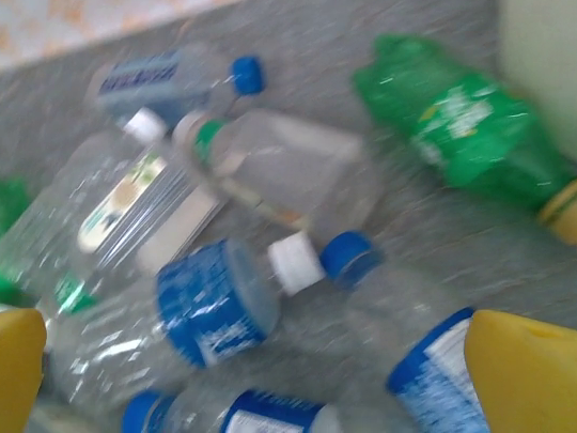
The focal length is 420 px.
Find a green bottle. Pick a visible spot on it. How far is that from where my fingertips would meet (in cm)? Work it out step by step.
Where the fingertips would meet: pixel (257, 330), depth: about 9.3 cm
Green bottle: pixel (464, 134), depth: about 22.0 cm
Forward = object depth - fingertip depth = 22.0 - 9.3 = 12.7 cm
Right of the fingertips: about 11.0 cm
Down from the fingertips: about -5.6 cm
Straight-line distance = sqrt(forward^2 + right^2 + down^2) = sqrt(12.7^2 + 11.0^2 + (-5.6)^2) = 17.7 cm
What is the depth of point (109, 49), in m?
0.519
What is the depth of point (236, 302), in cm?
21.6
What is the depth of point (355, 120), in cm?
31.9
